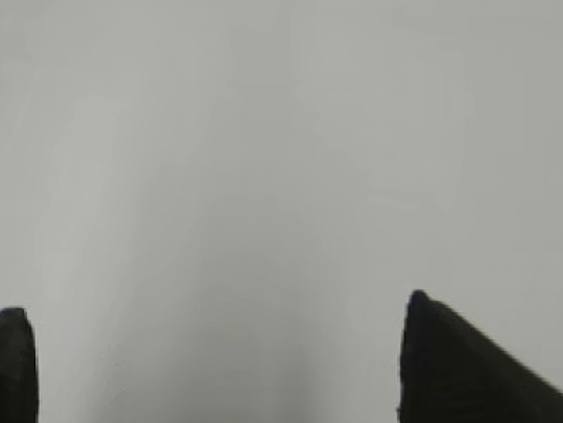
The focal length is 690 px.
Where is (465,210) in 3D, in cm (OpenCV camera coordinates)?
(10.4, 0.0, 40.4)

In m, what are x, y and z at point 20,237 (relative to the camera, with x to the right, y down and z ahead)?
(-0.130, 0.013, 0.339)

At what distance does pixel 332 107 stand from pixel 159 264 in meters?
0.15

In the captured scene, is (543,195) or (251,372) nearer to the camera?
(251,372)

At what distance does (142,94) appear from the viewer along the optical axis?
394 mm

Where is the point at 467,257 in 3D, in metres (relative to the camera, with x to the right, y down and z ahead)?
(0.101, 0.025, 0.390)

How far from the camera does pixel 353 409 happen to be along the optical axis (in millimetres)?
337

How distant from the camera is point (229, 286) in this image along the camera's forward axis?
13.84 inches

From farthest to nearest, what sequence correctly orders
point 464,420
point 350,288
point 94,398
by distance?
point 350,288 > point 94,398 > point 464,420

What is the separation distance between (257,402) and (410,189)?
0.15m

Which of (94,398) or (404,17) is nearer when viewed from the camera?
(94,398)

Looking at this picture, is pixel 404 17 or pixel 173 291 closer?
pixel 173 291

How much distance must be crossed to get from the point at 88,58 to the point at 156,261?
133mm

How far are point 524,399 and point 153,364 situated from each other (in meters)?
0.26

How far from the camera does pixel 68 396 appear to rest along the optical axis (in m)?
0.31

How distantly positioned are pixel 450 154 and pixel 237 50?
14.2 centimetres

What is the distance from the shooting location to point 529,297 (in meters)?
0.39

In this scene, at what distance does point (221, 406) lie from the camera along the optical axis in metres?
0.32

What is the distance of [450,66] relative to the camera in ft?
1.49

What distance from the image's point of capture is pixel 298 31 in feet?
1.45

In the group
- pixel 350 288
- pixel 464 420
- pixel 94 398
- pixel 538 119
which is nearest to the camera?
pixel 464 420

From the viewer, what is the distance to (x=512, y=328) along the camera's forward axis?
0.38 m

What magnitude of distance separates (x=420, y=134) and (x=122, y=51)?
18.4 cm
